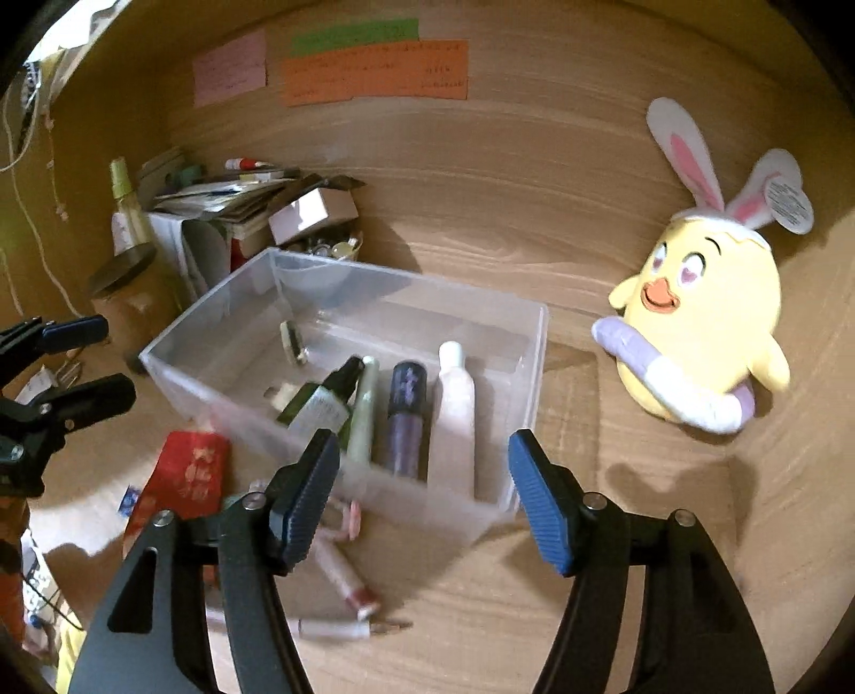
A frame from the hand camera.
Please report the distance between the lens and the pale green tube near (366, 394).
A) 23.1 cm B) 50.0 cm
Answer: A
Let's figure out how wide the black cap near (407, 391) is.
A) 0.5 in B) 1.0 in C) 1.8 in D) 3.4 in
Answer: B
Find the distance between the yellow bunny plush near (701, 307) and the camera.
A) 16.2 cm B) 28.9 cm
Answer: A
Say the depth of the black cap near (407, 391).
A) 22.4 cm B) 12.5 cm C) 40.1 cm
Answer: A
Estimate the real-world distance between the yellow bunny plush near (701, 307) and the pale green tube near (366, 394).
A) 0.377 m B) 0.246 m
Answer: B
